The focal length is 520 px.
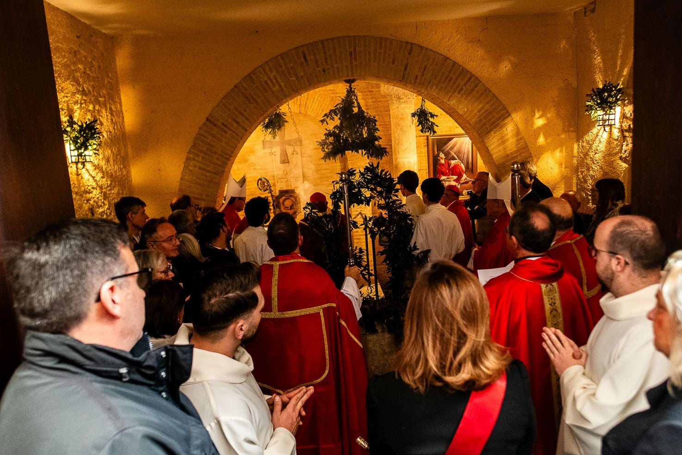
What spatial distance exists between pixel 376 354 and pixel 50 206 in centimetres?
310

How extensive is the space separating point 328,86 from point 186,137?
5699 millimetres

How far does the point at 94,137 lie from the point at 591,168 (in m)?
6.38

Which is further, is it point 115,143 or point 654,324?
point 115,143

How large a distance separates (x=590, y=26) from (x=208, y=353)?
6.95 meters

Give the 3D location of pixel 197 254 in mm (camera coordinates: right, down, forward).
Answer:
(-1273, 237, 4725)

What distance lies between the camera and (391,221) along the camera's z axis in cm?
450

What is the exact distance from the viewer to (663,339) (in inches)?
52.6

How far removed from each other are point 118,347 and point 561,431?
6.47 ft

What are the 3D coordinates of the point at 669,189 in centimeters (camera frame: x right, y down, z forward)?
(141, -16, 216)

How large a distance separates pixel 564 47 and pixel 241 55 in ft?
15.2

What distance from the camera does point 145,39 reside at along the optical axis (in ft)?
24.3

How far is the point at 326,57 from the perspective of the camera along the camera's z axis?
24.3 ft

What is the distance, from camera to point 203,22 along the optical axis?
6.66 m

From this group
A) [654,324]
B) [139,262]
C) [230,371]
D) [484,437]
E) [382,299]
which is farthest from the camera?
[382,299]

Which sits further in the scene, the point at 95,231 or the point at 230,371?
the point at 230,371

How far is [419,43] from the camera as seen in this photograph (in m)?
7.38

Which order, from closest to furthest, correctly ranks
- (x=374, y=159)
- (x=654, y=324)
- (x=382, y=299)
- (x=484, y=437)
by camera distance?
(x=654, y=324) → (x=484, y=437) → (x=382, y=299) → (x=374, y=159)

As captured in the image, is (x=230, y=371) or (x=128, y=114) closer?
(x=230, y=371)

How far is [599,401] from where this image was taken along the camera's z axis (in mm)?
2021

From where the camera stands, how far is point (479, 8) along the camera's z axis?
674 centimetres

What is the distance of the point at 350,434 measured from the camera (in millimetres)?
3602

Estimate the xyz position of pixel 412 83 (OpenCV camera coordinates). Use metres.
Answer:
(1.05, -2.09, 7.51)
